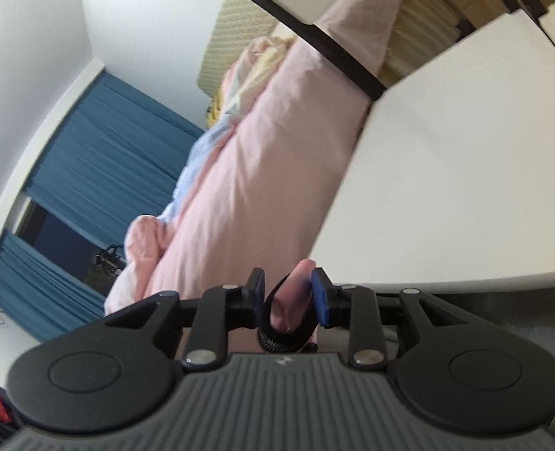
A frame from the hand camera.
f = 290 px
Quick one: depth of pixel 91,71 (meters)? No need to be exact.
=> 2.82 meters
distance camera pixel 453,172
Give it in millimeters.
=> 240 millimeters
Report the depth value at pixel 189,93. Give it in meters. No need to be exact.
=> 2.65 meters
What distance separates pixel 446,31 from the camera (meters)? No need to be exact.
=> 0.71 meters
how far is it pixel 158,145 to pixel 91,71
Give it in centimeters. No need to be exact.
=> 157 centimeters
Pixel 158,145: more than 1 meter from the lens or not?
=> yes
